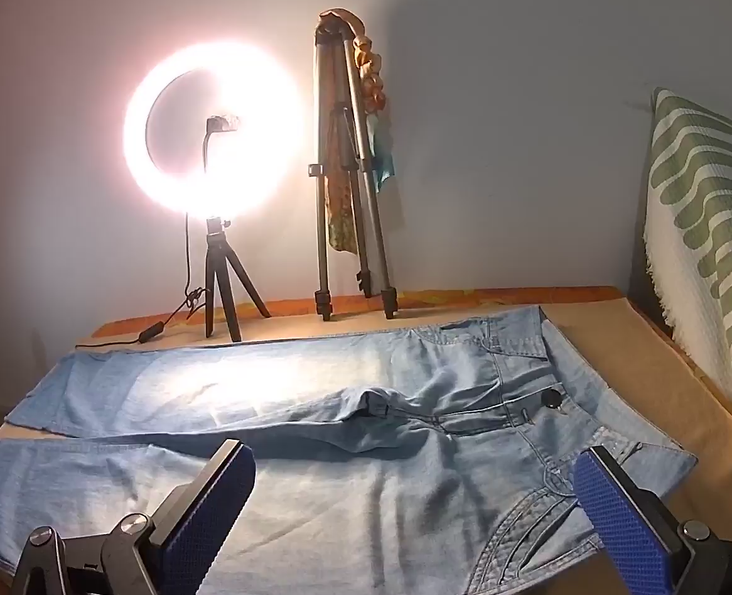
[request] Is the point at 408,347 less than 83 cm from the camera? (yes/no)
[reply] Yes.
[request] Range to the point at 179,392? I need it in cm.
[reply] Approx. 52.0 cm.
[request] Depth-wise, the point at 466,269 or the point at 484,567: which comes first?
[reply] The point at 484,567.
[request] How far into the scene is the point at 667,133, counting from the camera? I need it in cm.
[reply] Approx. 49.2 cm.
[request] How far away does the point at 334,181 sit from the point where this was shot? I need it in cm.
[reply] Approx. 63.9 cm.
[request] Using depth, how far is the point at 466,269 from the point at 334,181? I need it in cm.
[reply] Approx. 31.1 cm.
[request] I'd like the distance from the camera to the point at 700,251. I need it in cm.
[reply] Approx. 42.6 cm.
